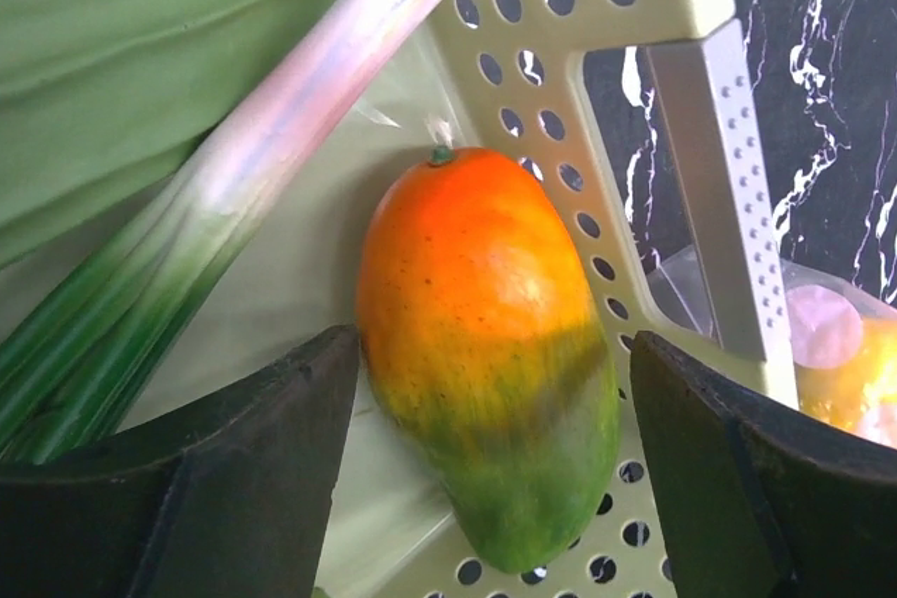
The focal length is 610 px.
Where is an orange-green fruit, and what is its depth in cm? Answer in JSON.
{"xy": [483, 342], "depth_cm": 13.3}
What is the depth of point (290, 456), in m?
0.104
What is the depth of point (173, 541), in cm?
6.7
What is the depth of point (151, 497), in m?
0.063
